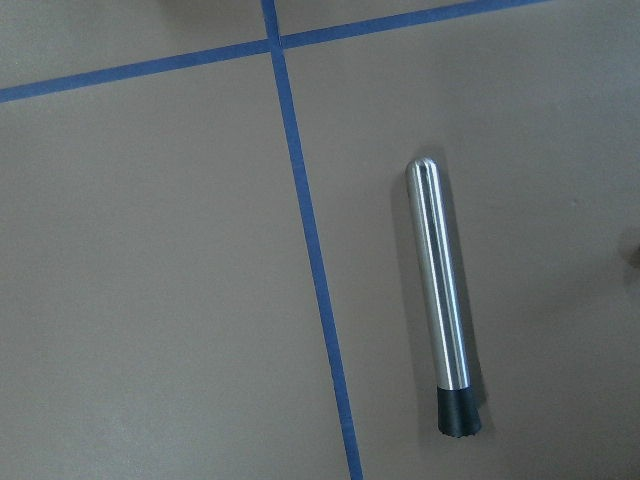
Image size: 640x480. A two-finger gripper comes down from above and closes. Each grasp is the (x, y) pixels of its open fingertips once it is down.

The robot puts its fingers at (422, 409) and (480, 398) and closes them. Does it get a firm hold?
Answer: No

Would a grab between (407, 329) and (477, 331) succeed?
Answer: Yes

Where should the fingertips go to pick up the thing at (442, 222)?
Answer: [[408, 299], [467, 290]]

